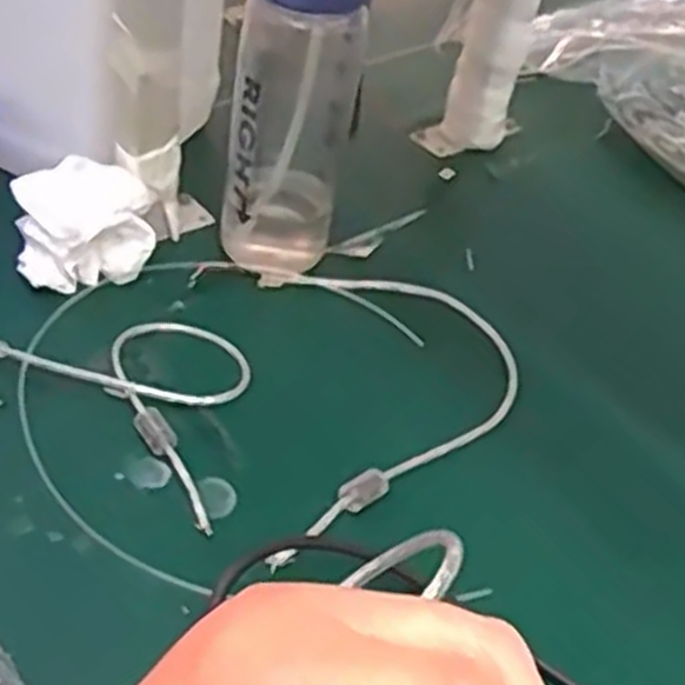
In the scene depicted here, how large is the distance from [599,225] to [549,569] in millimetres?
288

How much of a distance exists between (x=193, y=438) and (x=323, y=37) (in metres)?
0.247

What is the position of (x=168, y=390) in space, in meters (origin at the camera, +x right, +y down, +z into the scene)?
(-0.103, 0.028, 0.535)

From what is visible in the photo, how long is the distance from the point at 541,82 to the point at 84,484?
2.016 ft

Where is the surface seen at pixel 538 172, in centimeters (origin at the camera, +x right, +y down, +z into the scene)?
(15.7, -13.7, 77.9)

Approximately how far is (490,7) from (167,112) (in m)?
0.294

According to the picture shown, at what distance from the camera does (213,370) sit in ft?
1.778

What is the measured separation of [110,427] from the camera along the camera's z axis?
49.7 cm

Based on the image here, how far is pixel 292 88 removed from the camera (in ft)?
1.887

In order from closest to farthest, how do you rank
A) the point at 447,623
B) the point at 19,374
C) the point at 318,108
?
the point at 447,623, the point at 19,374, the point at 318,108

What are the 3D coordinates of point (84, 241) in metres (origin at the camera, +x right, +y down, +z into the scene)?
(-0.162, -0.063, 0.566)

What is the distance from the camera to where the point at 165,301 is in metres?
0.581

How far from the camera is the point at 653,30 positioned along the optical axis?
38.48 inches

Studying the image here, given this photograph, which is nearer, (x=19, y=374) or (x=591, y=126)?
(x=19, y=374)

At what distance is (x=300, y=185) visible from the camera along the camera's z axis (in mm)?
622

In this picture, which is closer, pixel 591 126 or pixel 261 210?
pixel 261 210

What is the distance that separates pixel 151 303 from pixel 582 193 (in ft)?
1.226

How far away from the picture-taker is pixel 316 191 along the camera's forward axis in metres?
0.618

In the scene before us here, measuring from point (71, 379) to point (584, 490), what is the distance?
0.326 metres

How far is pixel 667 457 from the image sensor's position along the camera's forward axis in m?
0.613

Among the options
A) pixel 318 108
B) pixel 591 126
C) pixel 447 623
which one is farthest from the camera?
pixel 591 126

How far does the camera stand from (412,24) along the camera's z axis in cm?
121.5
